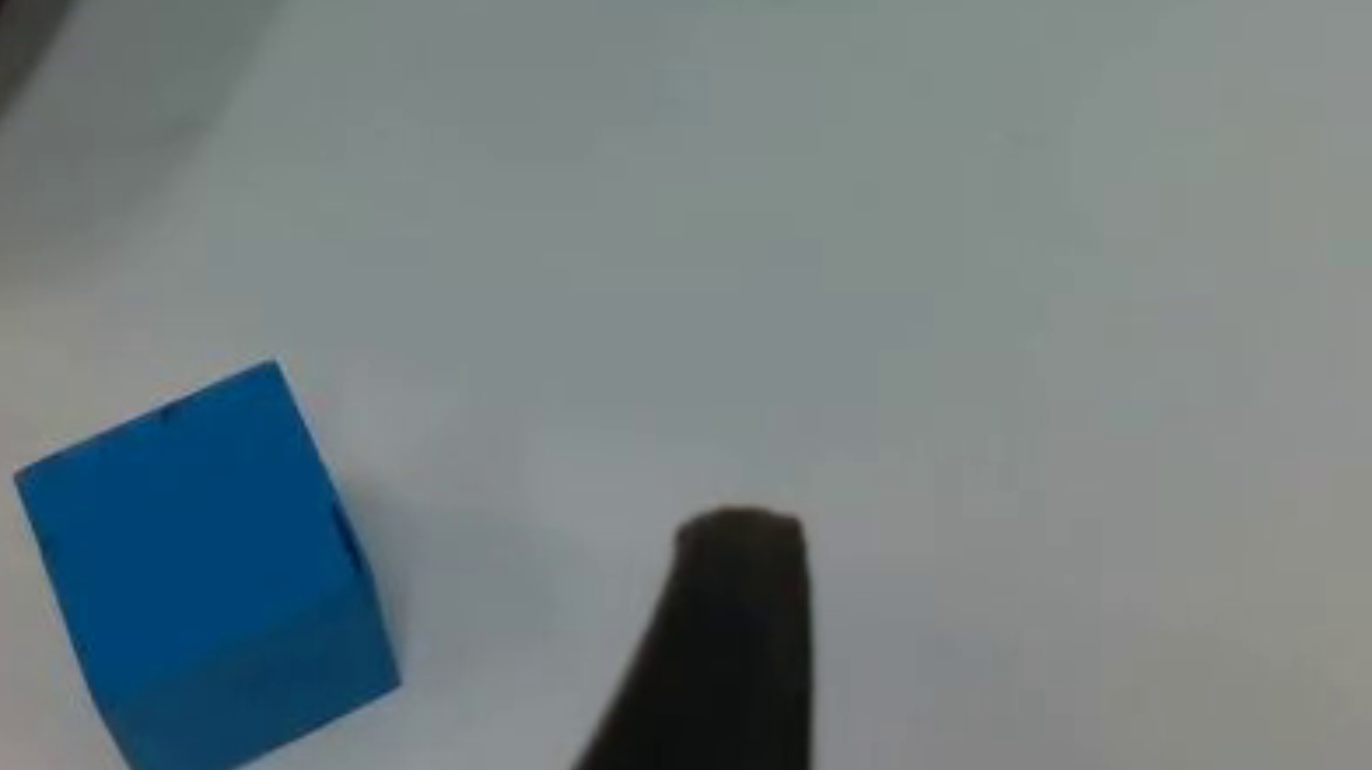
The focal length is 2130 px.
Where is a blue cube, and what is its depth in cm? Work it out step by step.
Pixel: (201, 554)
Edges: (137, 421), (281, 744)
Size in pixels = √((281 - 137)² + (744 - 421)²) = 354 px
Actual size ≈ 6.5 cm
Distance from the camera = focal length · actual size / size in pixels = 2130 · 6.5 / 354 = 39.1 cm
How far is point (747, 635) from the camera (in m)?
0.099
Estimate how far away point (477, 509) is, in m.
0.429
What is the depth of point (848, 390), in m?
0.446
